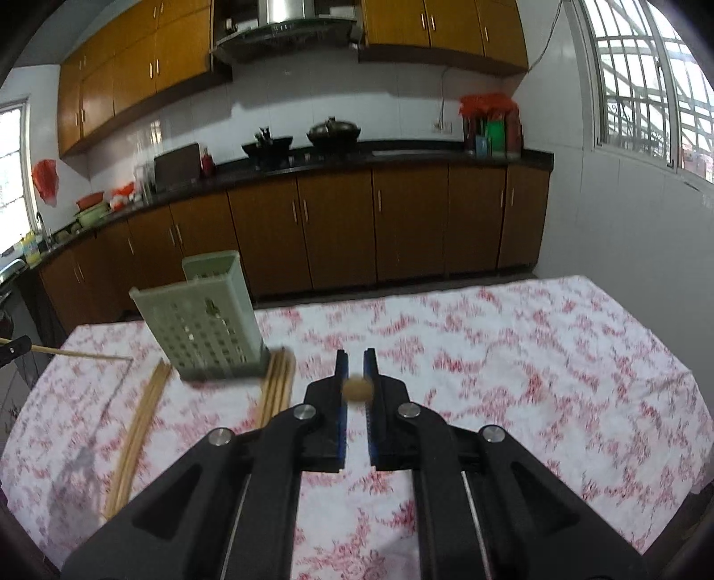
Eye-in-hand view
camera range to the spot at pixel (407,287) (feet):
5
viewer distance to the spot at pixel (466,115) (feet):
5
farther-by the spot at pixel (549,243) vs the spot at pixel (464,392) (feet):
4
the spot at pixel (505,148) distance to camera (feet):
5
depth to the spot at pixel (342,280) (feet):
5
